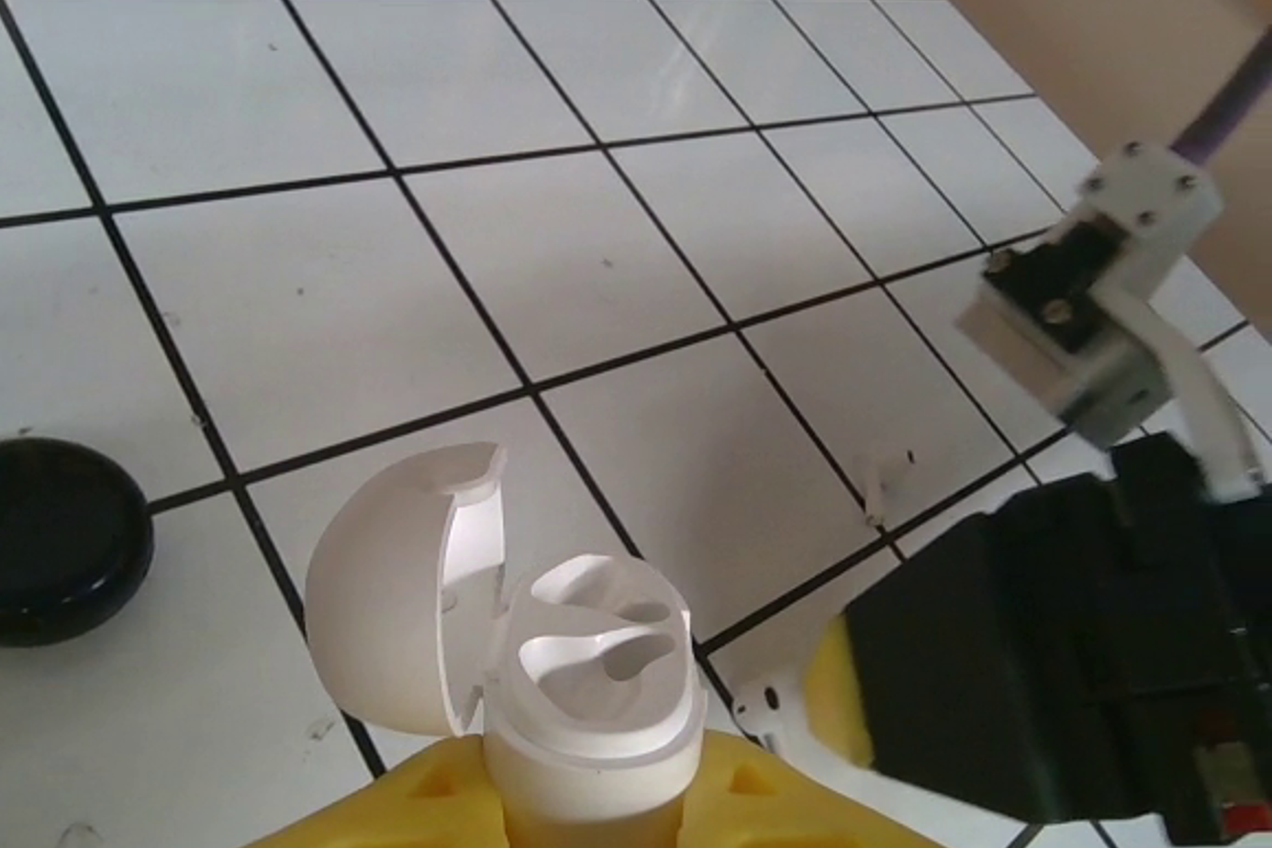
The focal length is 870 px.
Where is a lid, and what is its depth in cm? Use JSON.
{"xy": [405, 576], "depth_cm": 7.3}
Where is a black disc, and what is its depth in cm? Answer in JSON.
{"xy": [29, 537], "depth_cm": 18.8}
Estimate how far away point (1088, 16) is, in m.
0.600
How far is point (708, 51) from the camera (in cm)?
44.6
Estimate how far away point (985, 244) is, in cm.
45.3
